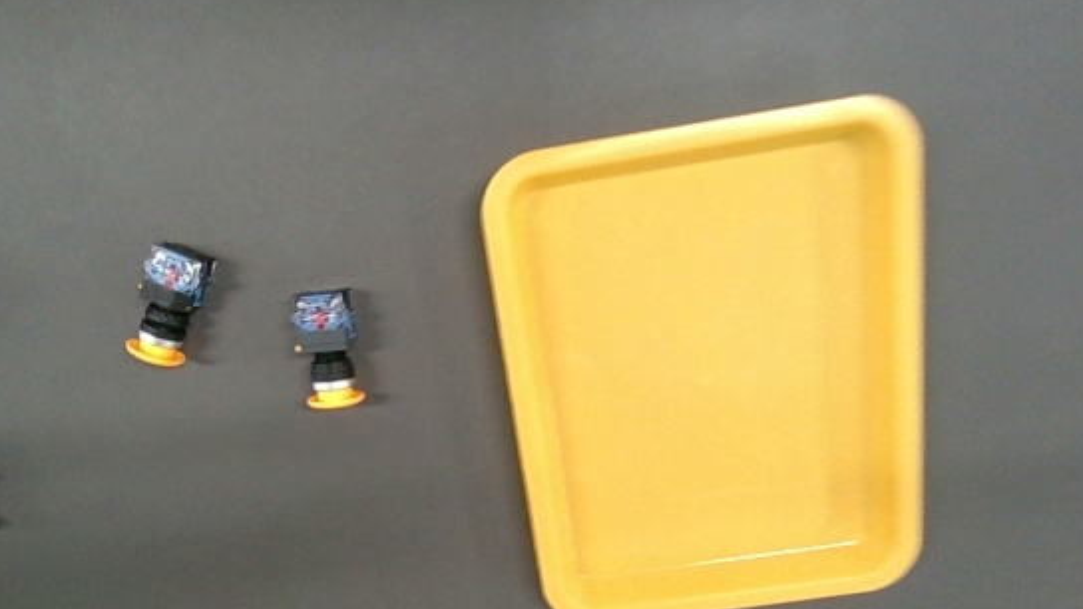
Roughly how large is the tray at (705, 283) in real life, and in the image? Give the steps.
Real size ≈ 33.3 cm
Edge pixels: (694, 126), (762, 603)
Size in the image = √((762 − 694)² + (603 − 126)²) = 482 px
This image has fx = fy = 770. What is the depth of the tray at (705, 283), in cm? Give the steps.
Depth = focal length × real size ÷ size in the image = 770 × 33.3 ÷ 482 = 53.2 cm
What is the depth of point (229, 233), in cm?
51.8
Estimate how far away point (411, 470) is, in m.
0.564
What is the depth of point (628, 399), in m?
0.538
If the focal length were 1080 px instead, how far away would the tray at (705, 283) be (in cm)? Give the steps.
Depth = focal length × real size ÷ size in the image = 1080 × 33.3 ÷ 482 = 74.6 cm
